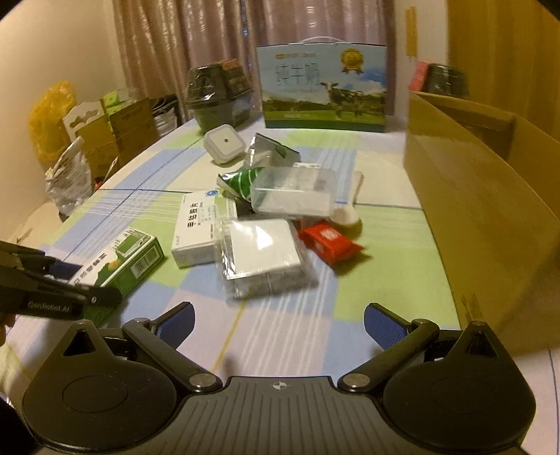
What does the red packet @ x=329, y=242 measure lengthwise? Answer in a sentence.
I'd put the red packet @ x=329, y=242 at 2.1in.
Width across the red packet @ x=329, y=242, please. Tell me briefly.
About 1.2in.
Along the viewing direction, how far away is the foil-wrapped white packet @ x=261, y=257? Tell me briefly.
8.4in.
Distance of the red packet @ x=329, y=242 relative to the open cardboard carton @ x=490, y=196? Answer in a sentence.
It's about 5.7in.
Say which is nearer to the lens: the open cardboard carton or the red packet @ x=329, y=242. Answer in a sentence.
It's the open cardboard carton.
